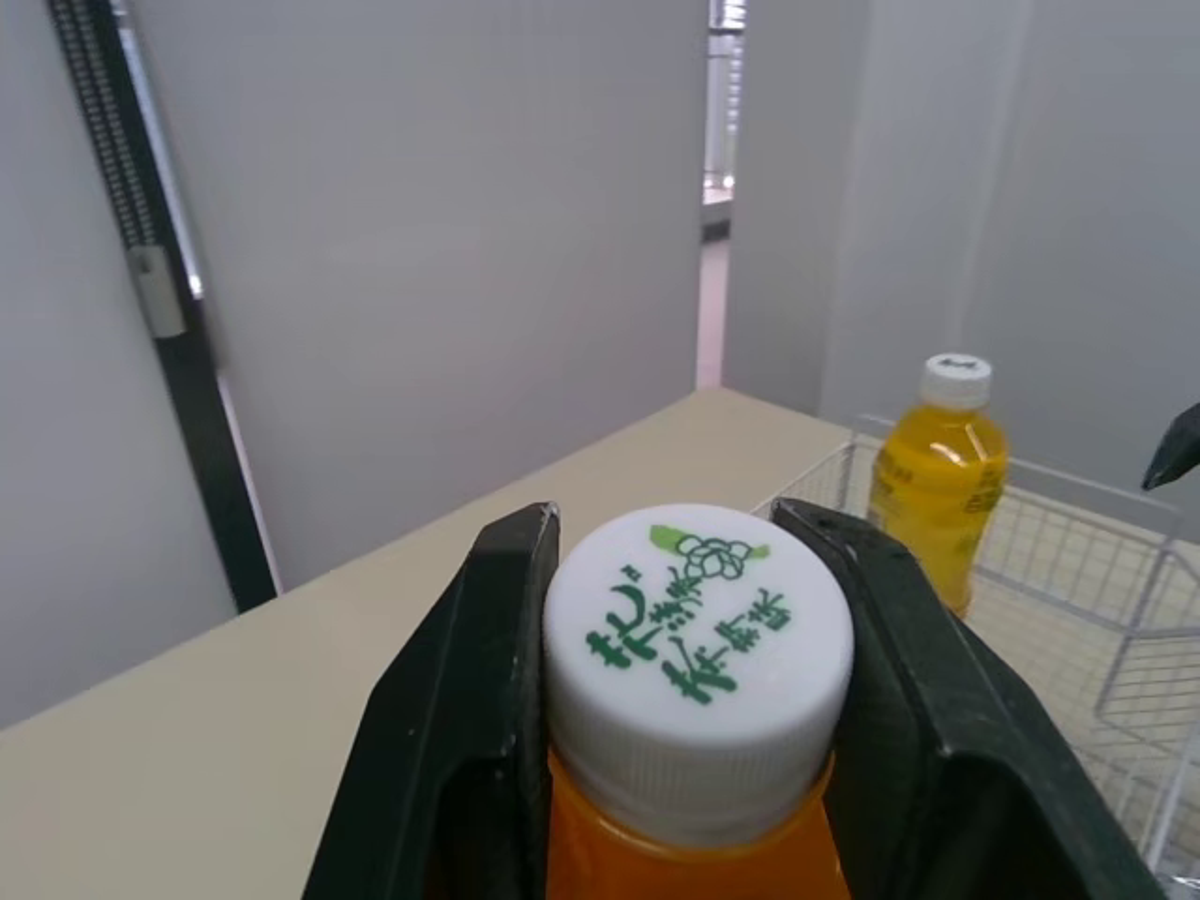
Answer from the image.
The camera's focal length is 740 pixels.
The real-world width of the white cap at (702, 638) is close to 28 millimeters.
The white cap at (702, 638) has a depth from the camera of 71 millimeters.
